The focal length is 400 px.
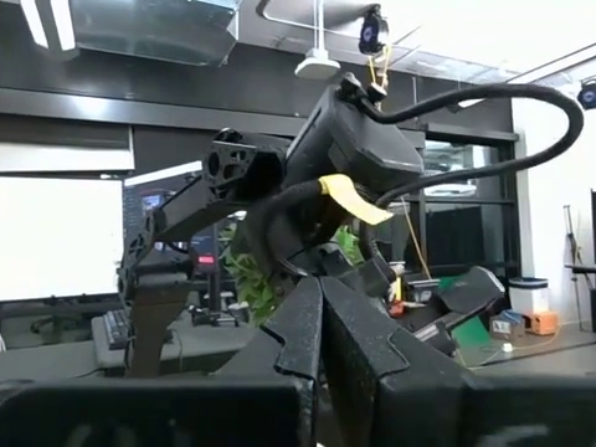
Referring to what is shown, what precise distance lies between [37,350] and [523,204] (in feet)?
16.222

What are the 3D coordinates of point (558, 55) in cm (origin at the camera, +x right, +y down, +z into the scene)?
(255.4, -165.6, 402.2)

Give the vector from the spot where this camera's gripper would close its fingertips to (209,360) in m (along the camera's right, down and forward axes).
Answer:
(-0.238, 0.337, 0.927)

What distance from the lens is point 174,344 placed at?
1.101 meters

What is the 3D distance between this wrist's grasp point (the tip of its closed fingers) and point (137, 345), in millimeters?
452

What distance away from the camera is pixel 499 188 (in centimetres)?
475.3

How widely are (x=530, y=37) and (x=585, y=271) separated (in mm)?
2166

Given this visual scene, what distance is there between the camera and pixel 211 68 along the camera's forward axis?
366.9 centimetres

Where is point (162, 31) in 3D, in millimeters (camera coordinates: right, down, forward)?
(-1029, -1449, 3005)

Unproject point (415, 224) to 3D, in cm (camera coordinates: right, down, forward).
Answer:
(124.0, 0.6, 432.3)

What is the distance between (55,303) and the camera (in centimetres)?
316.0

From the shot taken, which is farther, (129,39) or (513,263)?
(513,263)

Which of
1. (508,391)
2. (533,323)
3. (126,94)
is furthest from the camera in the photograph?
(533,323)

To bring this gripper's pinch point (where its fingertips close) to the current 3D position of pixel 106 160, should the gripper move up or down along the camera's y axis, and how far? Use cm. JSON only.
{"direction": "up", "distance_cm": 54.7}

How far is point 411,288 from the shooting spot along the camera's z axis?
9.820 feet

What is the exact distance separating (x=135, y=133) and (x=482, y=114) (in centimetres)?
385.0

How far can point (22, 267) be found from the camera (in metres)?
3.008

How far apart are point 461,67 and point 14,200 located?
4.328 metres

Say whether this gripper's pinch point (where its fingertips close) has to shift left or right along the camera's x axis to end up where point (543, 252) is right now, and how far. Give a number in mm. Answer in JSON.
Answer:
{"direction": "right", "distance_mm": 2696}

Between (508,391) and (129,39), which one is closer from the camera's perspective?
(508,391)

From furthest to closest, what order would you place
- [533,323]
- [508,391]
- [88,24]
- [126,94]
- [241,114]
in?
[533,323]
[241,114]
[126,94]
[88,24]
[508,391]

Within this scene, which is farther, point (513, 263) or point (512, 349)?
point (513, 263)

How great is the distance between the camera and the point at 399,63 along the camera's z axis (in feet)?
13.829

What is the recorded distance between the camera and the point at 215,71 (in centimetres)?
367.5

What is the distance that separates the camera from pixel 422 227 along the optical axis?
4.282 metres

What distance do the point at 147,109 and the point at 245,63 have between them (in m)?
1.028

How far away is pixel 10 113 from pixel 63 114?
372mm
